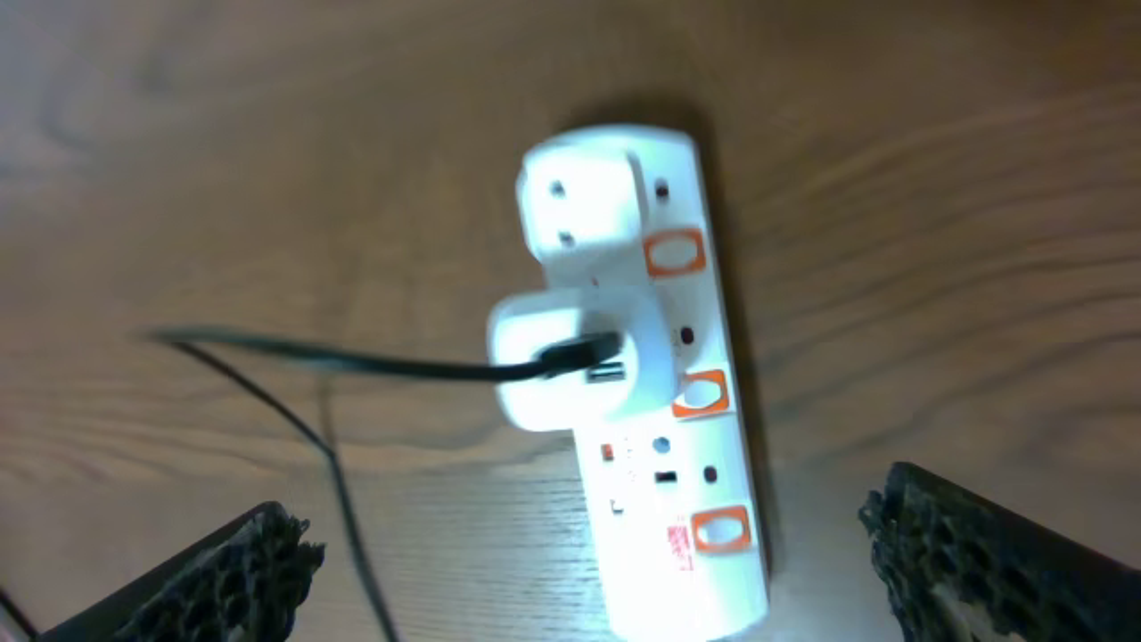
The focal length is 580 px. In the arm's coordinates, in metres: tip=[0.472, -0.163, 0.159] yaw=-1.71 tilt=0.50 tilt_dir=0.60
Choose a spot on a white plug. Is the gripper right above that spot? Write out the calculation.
White plug: at (628, 386)
Where the gripper would land: (678, 400)
Gap right in the picture ≈ -0.015 m
Gap up in the picture ≈ 0.005 m
Picture right, in the arm's axes = (cos(yaw), sin(yaw)) = (cos(-1.71), sin(-1.71)) = (-0.139, -0.990)
Picture up, in the arm's axes = (-sin(yaw), cos(yaw)) = (0.990, -0.139)
Move = gap right · picture right + gap up · picture up = -0.015 · (-0.139, -0.990) + 0.005 · (0.990, -0.139) = (0.007, 0.014) m
Goal = tip + move = (0.472, -0.163) + (0.007, 0.014) = (0.479, -0.149) m
Length of the move = √(0.007² + 0.014²) = 0.016 m
Lined up (within 0.02 m)? 0.016 < 0.02, so yes
